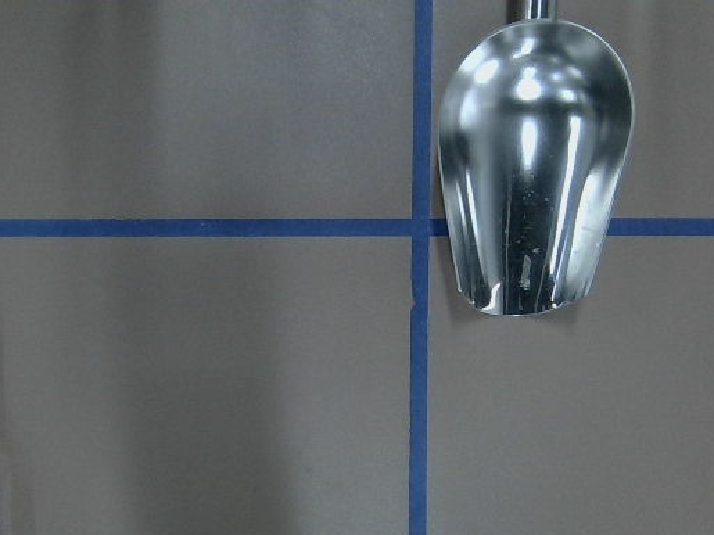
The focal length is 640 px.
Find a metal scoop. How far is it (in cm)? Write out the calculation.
Pixel: (531, 158)
Endpoints: (437, 147), (623, 170)
Size in the image = sqrt((623 - 437)^2 + (170 - 147)^2) = 187 px
True size ≈ 9.5 cm
Depth = focal length * true size / size in the image = 640 * 9.5 / 187 = 32.5 cm
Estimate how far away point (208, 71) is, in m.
0.36
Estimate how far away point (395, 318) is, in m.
0.36
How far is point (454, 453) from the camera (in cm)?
36.7
